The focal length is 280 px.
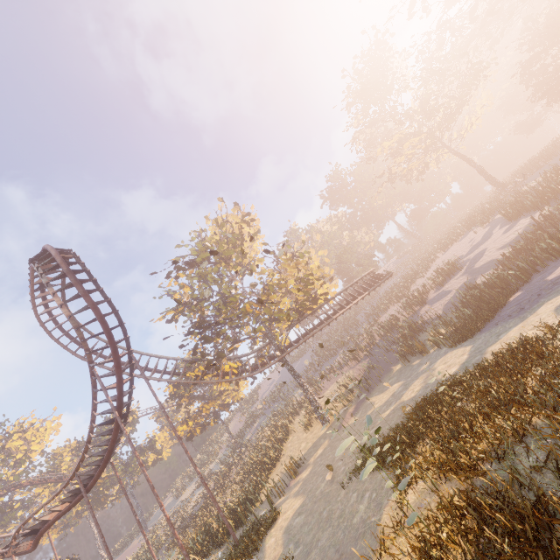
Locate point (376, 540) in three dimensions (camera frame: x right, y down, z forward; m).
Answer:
(2.07, 5.56, 5.98)

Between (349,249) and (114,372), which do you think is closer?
(114,372)

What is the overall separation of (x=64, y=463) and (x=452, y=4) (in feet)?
302

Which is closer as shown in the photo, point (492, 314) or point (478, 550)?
point (478, 550)

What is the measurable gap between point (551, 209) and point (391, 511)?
25.1 m

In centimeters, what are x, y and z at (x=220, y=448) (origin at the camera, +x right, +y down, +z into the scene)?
(-1109, 3164, 5259)

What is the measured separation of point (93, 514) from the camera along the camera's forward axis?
16.9m

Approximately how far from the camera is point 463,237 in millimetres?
36938

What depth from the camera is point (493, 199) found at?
38250 millimetres

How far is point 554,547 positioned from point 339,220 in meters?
78.1

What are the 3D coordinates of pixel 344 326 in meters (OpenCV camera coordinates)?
(12.09, 8.80, 52.62)

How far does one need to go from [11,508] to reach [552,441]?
70.4 meters

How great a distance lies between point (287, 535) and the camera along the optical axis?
11047mm

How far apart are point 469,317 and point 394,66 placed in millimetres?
38783

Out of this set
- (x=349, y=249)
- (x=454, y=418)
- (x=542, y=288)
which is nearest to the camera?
(x=454, y=418)

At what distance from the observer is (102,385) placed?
15.4m

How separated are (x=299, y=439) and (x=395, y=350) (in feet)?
38.5

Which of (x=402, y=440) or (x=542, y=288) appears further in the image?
(x=542, y=288)

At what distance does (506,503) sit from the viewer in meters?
4.23

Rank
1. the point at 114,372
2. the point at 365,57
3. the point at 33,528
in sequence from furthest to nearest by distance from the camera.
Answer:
the point at 365,57, the point at 33,528, the point at 114,372

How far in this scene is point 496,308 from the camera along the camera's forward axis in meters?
14.4

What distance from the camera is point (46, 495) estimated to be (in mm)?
50719

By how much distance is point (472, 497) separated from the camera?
5.21m
